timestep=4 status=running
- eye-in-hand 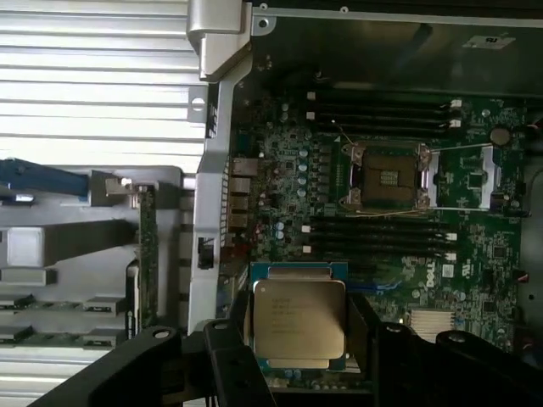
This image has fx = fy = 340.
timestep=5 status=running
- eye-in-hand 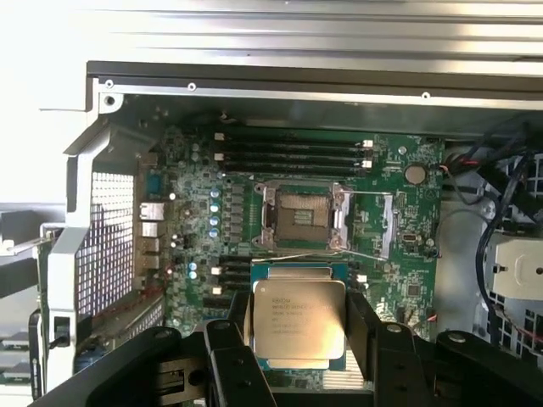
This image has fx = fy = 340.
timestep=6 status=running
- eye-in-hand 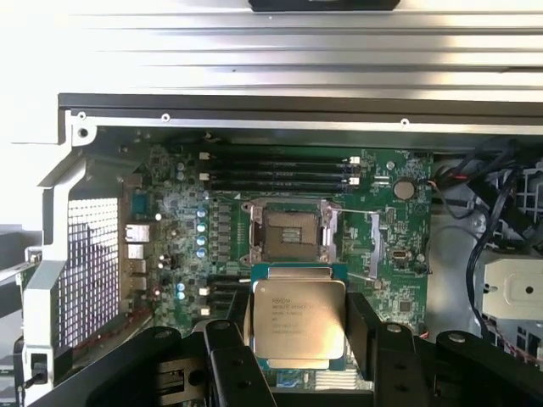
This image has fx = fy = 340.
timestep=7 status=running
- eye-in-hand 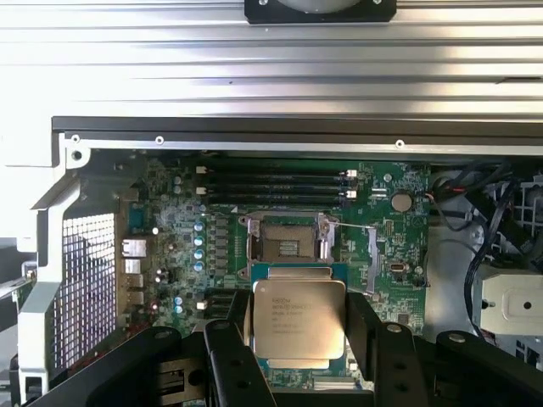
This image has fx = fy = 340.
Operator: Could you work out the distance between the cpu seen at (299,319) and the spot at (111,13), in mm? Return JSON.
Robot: {"estimate_mm": 398}
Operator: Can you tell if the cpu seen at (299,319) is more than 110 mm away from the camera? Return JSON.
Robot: {"estimate": true}
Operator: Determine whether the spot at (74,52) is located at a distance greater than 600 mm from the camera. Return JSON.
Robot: {"estimate": false}
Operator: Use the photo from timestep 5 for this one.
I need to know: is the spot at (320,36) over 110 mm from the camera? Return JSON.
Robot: {"estimate": true}
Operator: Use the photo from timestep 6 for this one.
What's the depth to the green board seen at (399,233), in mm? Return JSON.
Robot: {"estimate_mm": 345}
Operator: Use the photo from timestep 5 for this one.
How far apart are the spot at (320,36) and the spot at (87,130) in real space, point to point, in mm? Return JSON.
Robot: {"estimate_mm": 155}
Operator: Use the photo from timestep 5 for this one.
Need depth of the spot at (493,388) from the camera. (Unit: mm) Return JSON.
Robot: {"estimate_mm": 83}
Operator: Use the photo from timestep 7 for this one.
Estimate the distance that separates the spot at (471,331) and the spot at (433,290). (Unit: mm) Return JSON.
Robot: {"estimate_mm": 59}
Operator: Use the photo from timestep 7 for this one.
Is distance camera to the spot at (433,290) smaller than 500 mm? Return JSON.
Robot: {"estimate": true}
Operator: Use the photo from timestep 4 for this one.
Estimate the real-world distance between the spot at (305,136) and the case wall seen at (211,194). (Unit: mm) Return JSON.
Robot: {"estimate_mm": 178}
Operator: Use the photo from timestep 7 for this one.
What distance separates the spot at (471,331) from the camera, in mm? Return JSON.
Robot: {"estimate_mm": 353}
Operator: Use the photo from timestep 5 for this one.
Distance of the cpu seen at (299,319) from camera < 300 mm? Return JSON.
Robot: {"estimate": true}
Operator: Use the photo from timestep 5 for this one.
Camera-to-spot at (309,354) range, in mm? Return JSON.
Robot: {"estimate_mm": 139}
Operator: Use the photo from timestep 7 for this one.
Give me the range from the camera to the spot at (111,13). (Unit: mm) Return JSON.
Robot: {"estimate_mm": 368}
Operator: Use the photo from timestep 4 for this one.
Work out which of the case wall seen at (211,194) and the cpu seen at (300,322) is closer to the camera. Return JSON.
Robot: {"estimate": "cpu"}
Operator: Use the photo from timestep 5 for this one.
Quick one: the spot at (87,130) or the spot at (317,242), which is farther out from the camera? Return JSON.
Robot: {"estimate": "spot at (317,242)"}
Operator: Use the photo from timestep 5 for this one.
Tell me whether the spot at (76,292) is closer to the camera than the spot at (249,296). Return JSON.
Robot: {"estimate": false}
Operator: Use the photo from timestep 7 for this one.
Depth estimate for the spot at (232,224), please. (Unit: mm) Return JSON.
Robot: {"estimate_mm": 347}
